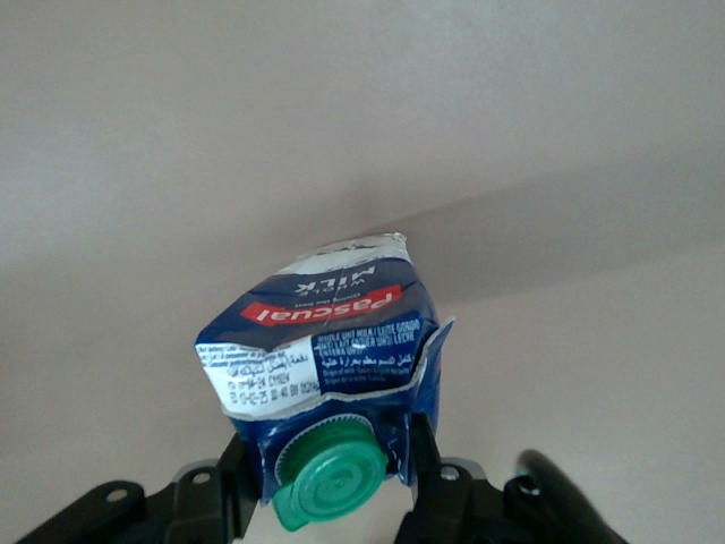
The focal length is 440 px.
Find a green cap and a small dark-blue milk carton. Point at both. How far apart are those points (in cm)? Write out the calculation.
Green cap: at (331, 469), depth ≈ 12.4 cm
Small dark-blue milk carton: at (321, 362), depth ≈ 12.3 cm
Offset in the image plane ≈ 3.1 cm
Depth offset = 12.4 − 12.3 = 0.1 cm
Straight-line distance = √(offset in the image plane² + depth offset²) = √(3.1² + 0.1²) = 3.1 cm
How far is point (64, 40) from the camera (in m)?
0.324
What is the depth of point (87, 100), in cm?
33.8
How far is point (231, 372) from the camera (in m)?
0.122
